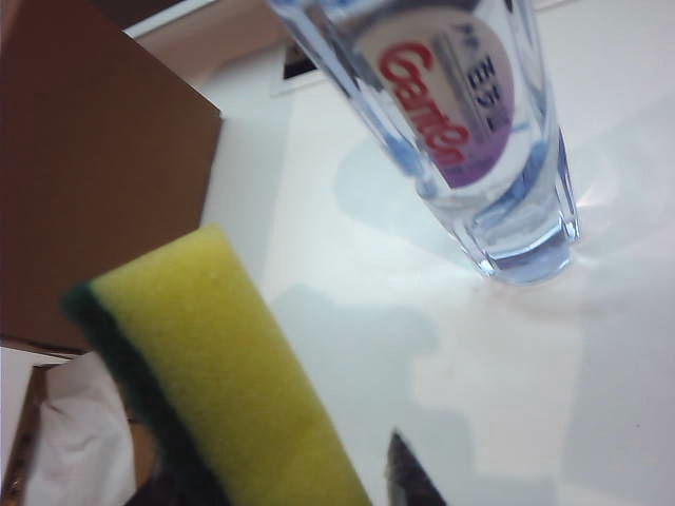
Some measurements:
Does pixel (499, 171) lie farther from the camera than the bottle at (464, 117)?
Yep
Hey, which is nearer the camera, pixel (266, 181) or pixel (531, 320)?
Pixel (531, 320)
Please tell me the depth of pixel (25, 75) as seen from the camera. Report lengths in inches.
11.8 inches
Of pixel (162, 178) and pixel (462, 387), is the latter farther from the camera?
Nope
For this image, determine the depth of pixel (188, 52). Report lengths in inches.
20.7 inches
